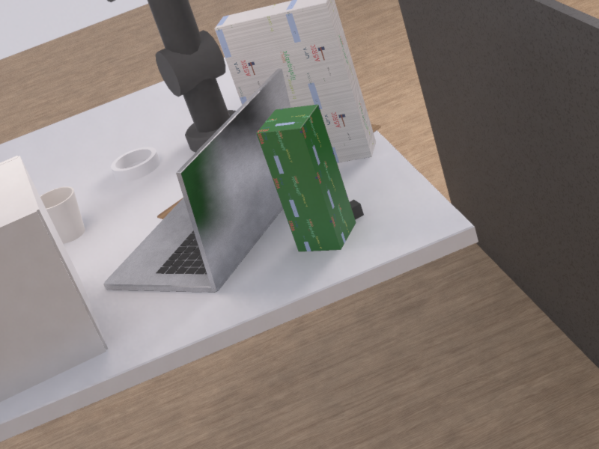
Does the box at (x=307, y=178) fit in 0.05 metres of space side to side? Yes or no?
No

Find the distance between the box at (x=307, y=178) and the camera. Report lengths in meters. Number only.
1.42

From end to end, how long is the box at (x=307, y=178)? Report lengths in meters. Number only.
0.22

